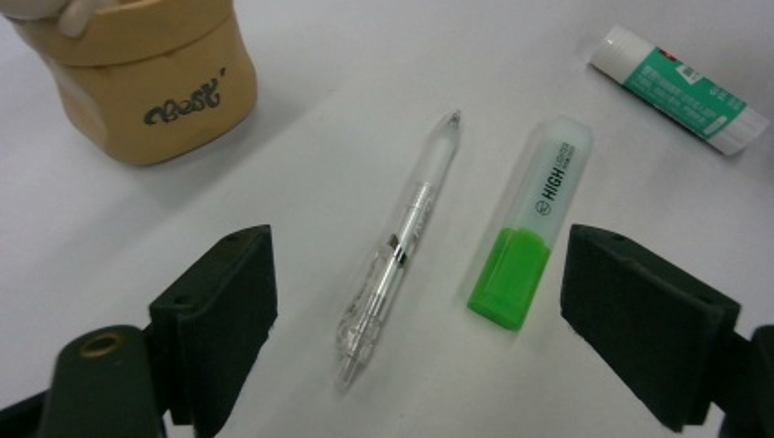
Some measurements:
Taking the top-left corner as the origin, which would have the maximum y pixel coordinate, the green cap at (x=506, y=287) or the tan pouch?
the green cap

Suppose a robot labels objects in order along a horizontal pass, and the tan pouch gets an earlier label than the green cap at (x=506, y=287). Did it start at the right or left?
left

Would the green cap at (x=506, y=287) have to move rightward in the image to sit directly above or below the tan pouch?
no

